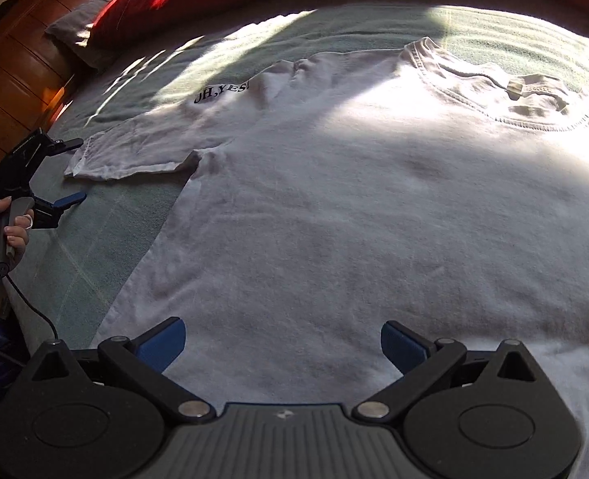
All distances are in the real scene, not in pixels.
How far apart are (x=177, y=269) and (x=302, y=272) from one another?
4.47 inches

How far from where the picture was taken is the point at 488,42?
0.747 ft

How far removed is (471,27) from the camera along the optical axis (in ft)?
0.825

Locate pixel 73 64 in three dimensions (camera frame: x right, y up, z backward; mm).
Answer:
(-901, 740, -844)

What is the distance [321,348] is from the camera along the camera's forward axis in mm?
174

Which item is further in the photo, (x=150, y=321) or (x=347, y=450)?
(x=150, y=321)

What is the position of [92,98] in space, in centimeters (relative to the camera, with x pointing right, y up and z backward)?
(-58.4, 41.9, -67.2)

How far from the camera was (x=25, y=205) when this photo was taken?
0.932 feet

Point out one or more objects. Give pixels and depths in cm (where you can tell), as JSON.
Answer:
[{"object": "ribbed collar", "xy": [498, 93], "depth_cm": 19.7}, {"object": "green checked bedspread", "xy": [91, 265], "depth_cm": 30.8}, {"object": "wooden panel", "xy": [18, 65]}, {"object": "white T-shirt", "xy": [356, 215], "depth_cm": 19.9}]

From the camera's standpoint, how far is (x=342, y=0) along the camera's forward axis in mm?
376

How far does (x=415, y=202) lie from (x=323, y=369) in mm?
120

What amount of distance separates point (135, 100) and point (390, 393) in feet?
2.030

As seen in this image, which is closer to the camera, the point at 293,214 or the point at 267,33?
the point at 293,214

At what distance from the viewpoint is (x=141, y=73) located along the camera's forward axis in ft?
1.811

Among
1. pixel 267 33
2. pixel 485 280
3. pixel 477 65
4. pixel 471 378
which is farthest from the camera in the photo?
pixel 267 33

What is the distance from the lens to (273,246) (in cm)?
21.6

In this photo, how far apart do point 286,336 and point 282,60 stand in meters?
0.325

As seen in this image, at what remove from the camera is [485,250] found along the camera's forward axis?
15.6 cm
